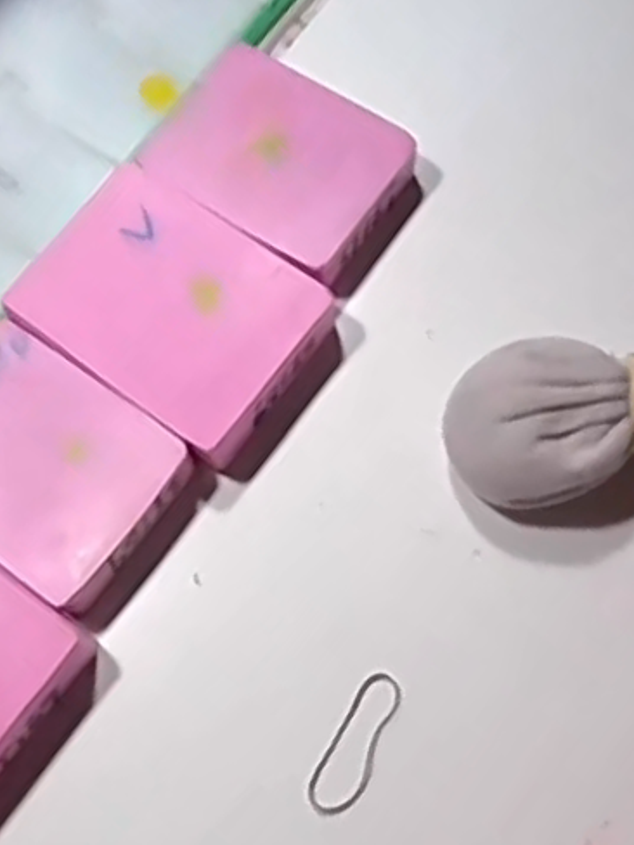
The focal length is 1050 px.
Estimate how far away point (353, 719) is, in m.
0.269
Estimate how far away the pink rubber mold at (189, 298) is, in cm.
30.2
